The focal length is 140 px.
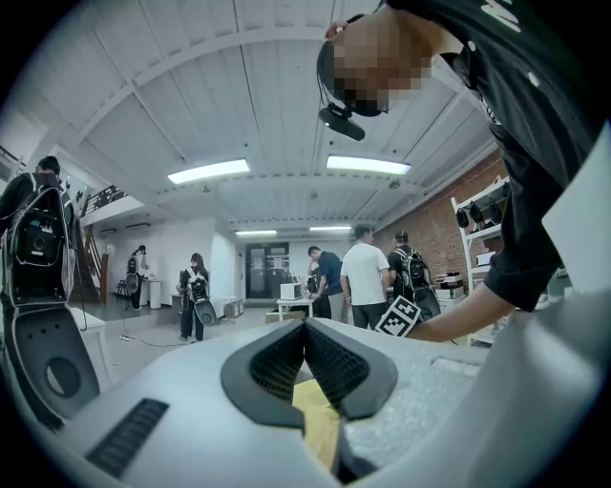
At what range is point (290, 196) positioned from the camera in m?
3.174

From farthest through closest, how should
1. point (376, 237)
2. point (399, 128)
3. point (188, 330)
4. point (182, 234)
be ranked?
1. point (376, 237)
2. point (182, 234)
3. point (188, 330)
4. point (399, 128)

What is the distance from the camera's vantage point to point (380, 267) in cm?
139.3

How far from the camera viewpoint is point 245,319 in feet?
11.692

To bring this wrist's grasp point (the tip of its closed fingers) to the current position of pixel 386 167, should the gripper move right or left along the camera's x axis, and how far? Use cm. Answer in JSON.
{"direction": "right", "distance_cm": 108.3}

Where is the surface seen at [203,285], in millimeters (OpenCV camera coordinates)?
(-1693, 662, 2079)

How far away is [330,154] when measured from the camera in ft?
5.152

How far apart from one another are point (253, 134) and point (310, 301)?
8.439 ft

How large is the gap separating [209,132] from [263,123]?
72.6cm

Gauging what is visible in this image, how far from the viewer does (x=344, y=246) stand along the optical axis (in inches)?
204.17

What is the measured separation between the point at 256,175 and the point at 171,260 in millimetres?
3354

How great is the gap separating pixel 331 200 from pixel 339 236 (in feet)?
6.064

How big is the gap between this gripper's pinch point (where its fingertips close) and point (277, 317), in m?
2.545

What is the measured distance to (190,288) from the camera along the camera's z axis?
195.1 centimetres

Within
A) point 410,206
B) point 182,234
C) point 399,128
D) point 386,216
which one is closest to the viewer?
point 399,128

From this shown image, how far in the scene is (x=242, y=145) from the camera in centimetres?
168.0

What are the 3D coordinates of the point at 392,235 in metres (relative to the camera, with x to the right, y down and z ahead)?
(2.554, -0.294, 3.855)

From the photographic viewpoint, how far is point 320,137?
5.489 feet

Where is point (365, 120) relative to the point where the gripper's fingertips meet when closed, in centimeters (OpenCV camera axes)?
(72.7, -160.5, 126.6)

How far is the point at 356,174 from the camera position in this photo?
243.3cm

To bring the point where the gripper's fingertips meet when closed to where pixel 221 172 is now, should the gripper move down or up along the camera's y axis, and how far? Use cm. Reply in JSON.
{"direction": "up", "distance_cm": 101.0}

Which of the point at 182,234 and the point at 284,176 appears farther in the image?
the point at 182,234

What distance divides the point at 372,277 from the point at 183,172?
8.640ft

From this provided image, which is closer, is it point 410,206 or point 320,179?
point 320,179

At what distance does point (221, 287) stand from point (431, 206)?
5.587m

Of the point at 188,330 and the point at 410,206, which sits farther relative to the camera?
the point at 410,206

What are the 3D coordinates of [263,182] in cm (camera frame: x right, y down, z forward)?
(-74.7, -114.5, 242.8)
